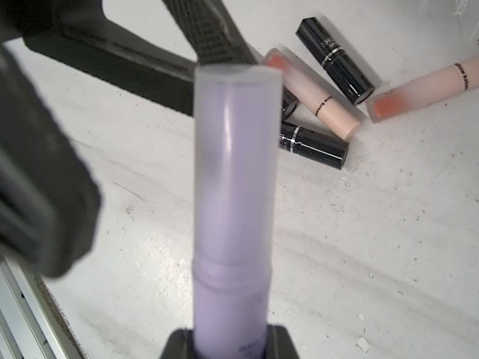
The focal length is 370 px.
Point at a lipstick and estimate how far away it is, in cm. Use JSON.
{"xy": [318, 41], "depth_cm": 29.2}
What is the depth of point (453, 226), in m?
0.25
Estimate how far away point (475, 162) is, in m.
0.26
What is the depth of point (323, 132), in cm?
29.4
